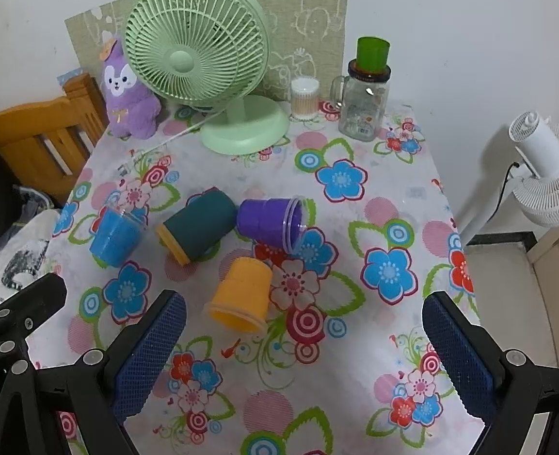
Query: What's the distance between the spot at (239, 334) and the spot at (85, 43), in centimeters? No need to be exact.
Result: 69 cm
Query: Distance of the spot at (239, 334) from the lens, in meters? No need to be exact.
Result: 0.36 m
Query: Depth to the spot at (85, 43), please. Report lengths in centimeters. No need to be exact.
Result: 48 cm
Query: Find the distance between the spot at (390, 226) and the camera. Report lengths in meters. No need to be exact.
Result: 0.43 m
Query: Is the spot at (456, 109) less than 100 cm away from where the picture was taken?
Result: Yes
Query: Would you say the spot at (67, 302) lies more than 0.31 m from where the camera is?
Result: Yes
